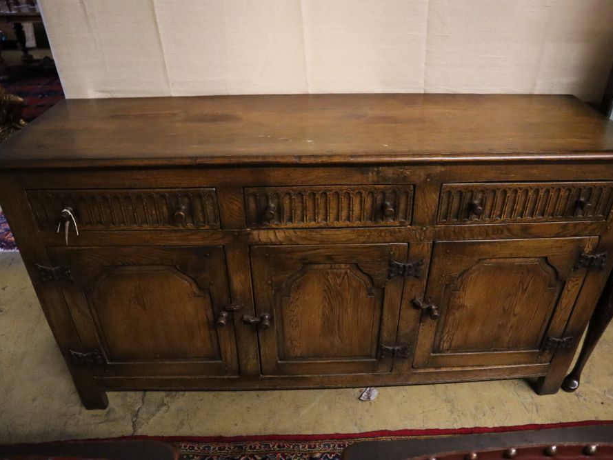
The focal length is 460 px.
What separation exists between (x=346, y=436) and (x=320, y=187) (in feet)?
2.71

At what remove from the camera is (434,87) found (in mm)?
1488

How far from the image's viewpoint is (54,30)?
1.40m

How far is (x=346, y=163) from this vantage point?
1067 millimetres

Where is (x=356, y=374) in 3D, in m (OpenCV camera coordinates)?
(0.16, 0.46, 1.47)

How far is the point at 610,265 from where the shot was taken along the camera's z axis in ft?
4.21

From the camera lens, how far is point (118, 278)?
1.27m

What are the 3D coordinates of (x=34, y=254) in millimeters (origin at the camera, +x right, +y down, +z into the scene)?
(-710, 63, 1229)

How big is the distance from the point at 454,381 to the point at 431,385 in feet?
0.46

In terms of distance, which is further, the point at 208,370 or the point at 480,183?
the point at 208,370

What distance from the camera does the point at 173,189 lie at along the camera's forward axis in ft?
3.67

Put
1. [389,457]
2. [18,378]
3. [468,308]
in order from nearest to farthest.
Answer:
[389,457], [468,308], [18,378]

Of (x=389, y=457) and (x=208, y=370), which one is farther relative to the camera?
(x=208, y=370)

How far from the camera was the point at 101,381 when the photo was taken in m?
1.48

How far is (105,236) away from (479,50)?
4.03 feet

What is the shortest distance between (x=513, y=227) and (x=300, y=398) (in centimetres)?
89

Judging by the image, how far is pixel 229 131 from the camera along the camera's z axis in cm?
121

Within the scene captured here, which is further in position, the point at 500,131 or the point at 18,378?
the point at 18,378

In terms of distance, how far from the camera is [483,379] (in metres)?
1.49

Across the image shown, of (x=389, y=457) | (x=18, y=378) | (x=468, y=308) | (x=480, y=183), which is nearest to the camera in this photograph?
(x=389, y=457)

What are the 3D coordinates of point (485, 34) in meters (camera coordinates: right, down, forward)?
(0.55, -0.60, 1.40)

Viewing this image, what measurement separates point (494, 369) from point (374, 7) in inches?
46.9

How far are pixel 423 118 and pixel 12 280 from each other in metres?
1.94
